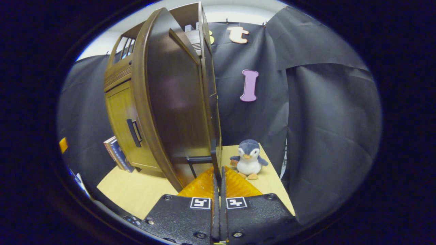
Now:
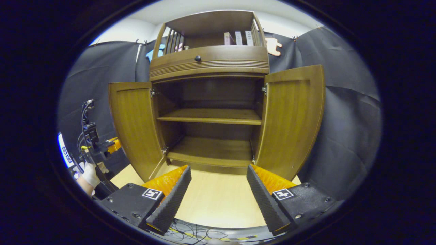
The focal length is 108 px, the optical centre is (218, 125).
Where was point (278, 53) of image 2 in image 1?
[245, 40]
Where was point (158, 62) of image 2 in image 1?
[109, 73]
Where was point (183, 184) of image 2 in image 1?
on the gripper
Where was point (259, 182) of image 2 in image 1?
on the gripper
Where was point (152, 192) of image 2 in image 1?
on the gripper
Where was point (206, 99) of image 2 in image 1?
hidden
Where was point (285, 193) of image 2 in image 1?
on the gripper
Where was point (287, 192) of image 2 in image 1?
on the gripper
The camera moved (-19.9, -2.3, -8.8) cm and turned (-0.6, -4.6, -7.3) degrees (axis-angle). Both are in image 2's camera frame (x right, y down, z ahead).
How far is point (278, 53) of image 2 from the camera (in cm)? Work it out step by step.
Same point in image 1: (245, 40)
Lens distortion: too large to triangulate
Depth by eye ≈ 71.0 cm
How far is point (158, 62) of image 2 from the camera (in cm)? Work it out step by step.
Same point in image 1: (109, 73)
Lens distortion: too large to triangulate
Depth by eye ≈ 37.1 cm
